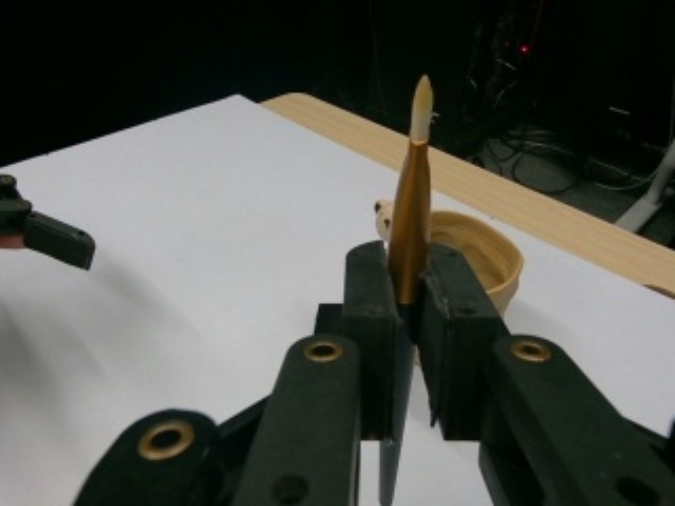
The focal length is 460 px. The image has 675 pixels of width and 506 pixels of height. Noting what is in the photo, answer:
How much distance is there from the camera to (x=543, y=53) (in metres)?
1.82

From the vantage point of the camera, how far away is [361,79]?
1608 millimetres

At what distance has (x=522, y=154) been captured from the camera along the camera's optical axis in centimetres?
180.4

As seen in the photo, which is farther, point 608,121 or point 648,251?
point 608,121

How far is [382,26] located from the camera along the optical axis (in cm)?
150.2

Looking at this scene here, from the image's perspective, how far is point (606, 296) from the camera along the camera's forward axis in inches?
12.99

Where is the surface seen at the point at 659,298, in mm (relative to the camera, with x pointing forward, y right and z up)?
(326, 239, -34)

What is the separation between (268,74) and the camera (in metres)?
1.34

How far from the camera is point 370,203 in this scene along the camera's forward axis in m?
0.43

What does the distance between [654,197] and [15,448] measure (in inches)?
67.77

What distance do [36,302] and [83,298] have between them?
0.104ft

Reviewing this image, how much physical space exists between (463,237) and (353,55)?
1411 mm

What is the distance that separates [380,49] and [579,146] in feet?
3.09

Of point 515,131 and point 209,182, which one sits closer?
point 209,182

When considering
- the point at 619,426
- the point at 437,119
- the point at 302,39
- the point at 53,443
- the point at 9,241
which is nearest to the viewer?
the point at 619,426

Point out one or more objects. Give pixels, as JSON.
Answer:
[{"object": "slim brush", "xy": [408, 199]}]

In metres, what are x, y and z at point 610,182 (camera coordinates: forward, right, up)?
(1.639, 1.013, 0.262)

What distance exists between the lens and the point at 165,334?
0.32 metres
